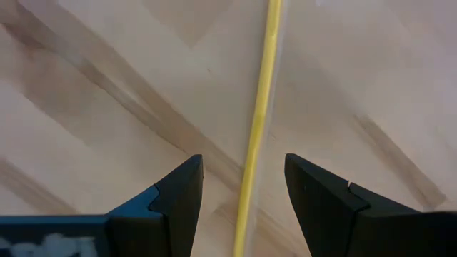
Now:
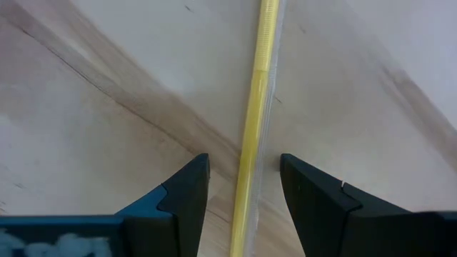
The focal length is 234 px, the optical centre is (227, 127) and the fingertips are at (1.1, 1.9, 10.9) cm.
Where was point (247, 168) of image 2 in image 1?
[249, 177]
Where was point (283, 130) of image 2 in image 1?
[276, 157]
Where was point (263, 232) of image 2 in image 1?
[262, 233]
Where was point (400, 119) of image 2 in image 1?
[367, 153]
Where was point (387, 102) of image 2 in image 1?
[356, 139]
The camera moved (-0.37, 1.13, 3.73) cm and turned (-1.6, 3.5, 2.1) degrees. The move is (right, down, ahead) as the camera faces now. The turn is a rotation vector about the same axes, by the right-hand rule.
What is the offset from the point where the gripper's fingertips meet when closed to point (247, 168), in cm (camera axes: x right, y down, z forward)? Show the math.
Same point in image 1: (249, 177)
Lens distortion: small, but the parallax is too slight for a reliable depth
Depth: about 10.6 cm
Right of the camera = (x - centre x) * depth / focal length = (247 - 227) * 10.6 / 234 = 0.9 cm
Down from the camera = (y - centre y) * depth / focal length = (168 - 127) * 10.6 / 234 = 1.9 cm
Offset = (right, down, depth) - fingertips = (0.9, 1.9, 10.6) - (1.1, 1.9, 10.9) = (-0.2, 0.0, -0.3) cm
Is that point where the fingertips would close? yes
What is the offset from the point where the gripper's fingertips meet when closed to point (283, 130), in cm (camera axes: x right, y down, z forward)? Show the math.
Same point in image 1: (276, 157)
Lens distortion: small
Without the rotation = (276, 157) rotated by (1.6, -3.5, -2.1) degrees = (262, 149)
Disparity in x = 262 - 283 = -21 px
Pixels from centre = 262 - 227 = 35 px
Depth = (focal length * move right - pixels from centre * move ahead) / disparity = (234 * (-0.37) - 35 * 3.73) / (-21) = (-86.58 - 130.55) / (-21) = -217.13 / (-21) = 10.3 cm
Right of the camera = (x - centre x) * depth / focal length = (283 - 227) * 10.3 / 234 = 2.5 cm
Down from the camera = (y - centre y) * depth / focal length = (130 - 127) * 10.3 / 234 = 0.1 cm
Offset = (right, down, depth) - fingertips = (2.5, 0.1, 10.3) - (1.1, 1.9, 10.9) = (1.4, -1.8, -0.6) cm
Is that point where the fingertips would close? maybe
